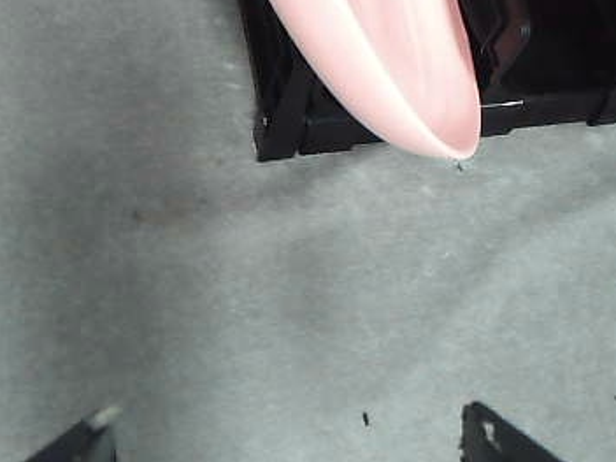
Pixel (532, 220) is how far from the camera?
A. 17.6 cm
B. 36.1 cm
B. 36.1 cm
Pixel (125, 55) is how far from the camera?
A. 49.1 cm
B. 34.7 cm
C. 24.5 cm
B. 34.7 cm
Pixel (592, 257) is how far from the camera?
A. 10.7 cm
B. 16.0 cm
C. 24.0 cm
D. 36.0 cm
D. 36.0 cm
